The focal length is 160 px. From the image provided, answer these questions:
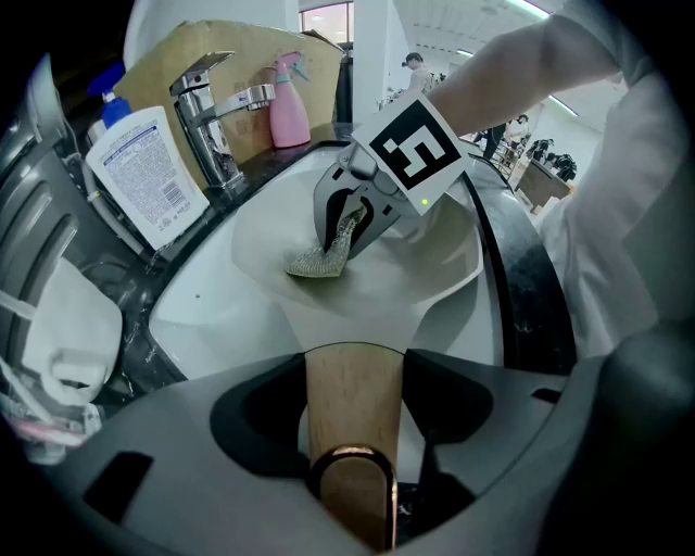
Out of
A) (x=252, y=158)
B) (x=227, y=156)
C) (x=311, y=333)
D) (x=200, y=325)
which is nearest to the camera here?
(x=311, y=333)

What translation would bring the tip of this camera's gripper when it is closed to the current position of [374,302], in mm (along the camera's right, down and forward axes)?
(24, -18, 95)

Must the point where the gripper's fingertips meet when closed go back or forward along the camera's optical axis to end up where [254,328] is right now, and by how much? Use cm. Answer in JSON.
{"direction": "forward", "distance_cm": 4.2}

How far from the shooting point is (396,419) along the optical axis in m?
0.06

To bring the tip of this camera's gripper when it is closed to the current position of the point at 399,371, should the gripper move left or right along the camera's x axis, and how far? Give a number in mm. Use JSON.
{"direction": "right", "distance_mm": 20}

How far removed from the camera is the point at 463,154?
90mm

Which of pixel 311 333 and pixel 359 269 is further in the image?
pixel 359 269

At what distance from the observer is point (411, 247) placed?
10.15 inches

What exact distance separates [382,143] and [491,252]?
0.15 m

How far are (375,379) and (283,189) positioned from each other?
288 mm

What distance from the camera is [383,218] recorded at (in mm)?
184

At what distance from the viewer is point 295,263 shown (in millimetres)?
219

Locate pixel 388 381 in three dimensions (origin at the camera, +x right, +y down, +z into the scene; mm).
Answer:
(23, 63, 85)

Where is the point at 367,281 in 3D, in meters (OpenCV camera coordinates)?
(0.027, 0.010, 0.229)

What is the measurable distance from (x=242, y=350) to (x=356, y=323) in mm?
127

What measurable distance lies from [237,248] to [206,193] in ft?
0.49

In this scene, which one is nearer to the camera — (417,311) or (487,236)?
(417,311)

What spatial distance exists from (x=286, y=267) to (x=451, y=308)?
0.692 ft

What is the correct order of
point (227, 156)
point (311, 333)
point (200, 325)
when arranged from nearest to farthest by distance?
point (311, 333)
point (200, 325)
point (227, 156)

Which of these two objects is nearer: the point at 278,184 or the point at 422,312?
the point at 422,312

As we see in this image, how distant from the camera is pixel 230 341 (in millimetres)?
142

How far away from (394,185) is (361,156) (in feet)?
0.14

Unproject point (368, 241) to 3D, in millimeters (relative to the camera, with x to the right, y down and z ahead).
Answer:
(26, -42, 207)

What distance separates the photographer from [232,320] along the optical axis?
6.05 inches

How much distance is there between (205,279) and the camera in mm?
162

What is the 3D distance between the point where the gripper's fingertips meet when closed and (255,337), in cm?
10.9

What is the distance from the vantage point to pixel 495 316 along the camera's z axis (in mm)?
119
